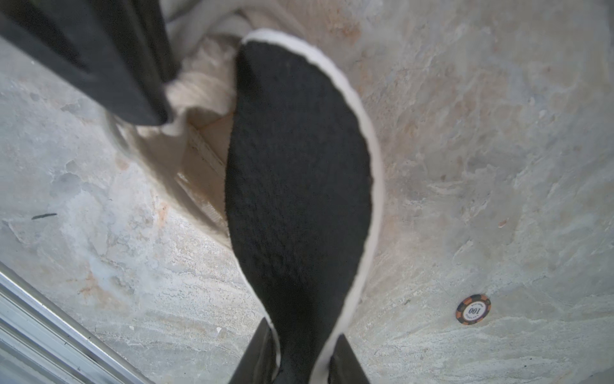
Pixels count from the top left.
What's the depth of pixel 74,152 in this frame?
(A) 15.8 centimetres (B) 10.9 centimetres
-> A
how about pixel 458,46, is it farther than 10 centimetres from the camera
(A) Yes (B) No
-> A
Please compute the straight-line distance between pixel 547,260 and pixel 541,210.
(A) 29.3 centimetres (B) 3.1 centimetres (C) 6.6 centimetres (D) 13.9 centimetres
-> C
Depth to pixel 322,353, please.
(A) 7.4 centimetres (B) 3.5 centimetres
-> A
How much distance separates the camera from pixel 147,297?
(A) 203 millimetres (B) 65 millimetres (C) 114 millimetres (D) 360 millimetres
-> A
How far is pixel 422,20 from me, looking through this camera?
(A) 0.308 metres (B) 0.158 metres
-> B
